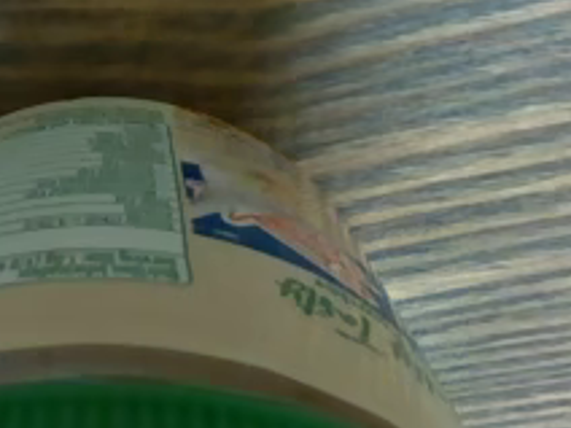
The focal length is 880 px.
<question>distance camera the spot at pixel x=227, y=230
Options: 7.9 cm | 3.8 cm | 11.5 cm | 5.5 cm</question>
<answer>7.9 cm</answer>
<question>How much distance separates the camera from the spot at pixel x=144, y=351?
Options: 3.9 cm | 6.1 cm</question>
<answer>6.1 cm</answer>
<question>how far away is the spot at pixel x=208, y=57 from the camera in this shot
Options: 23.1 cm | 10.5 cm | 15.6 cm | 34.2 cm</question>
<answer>10.5 cm</answer>
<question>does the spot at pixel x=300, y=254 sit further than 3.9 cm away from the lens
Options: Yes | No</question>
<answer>Yes</answer>
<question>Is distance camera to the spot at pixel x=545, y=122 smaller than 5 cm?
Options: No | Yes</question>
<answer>No</answer>
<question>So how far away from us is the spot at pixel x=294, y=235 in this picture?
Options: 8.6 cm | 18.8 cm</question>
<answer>8.6 cm</answer>
